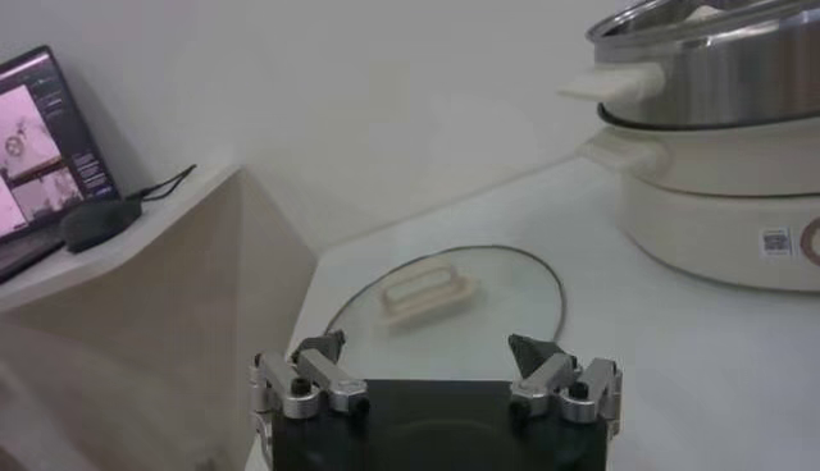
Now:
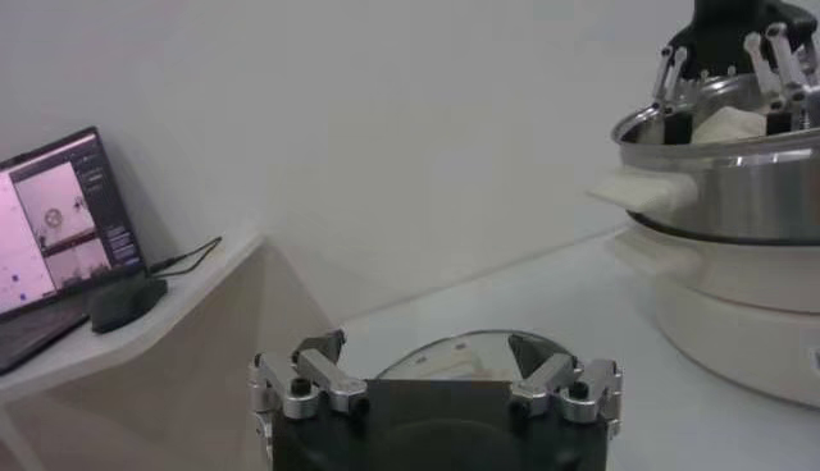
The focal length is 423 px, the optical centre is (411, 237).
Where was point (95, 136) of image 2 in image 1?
[49, 56]
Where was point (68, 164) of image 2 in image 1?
[23, 88]
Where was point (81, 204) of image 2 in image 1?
[42, 131]
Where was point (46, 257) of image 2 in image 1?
[13, 189]
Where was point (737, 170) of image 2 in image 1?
[705, 51]
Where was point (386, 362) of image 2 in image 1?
[366, 281]
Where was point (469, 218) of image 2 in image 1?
[447, 141]
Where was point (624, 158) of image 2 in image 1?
[597, 55]
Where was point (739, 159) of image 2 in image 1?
[709, 39]
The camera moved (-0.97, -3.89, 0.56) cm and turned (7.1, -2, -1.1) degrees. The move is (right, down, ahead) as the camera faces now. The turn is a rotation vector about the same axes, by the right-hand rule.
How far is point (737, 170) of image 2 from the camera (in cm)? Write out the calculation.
In image 1: (705, 51)
Lens distortion: small
With the camera's turn undone = (705, 51) rotated by (-7.1, 2, 1.1) degrees = (717, 112)
Disparity in y = 112 - 170 = -58 px
Pixels from centre = 112 - 237 = -125 px
Depth = (focal length · move down - pixels from centre · move ahead) / disparity = (423 · (-3.89) - (-125) · 0.56) / (-58) = (-1645.47 - (-70)) / (-58) = -1575.47 / (-58) = 27.2 cm
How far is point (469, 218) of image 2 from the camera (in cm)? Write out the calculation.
In image 1: (447, 141)
Lens distortion: small
With the camera's turn undone = (447, 141) rotated by (-7.1, 2, 1.1) degrees = (462, 195)
Disparity in y = 195 - 218 = -23 px
Pixels from centre = 195 - 237 = -42 px
Depth = (focal length · move down - pixels from centre · move ahead) / disparity = (423 · (-3.89) - (-42) · 0.56) / (-23) = (-1645.47 - (-23.52)) / (-23) = -1621.95 / (-23) = 70.5 cm
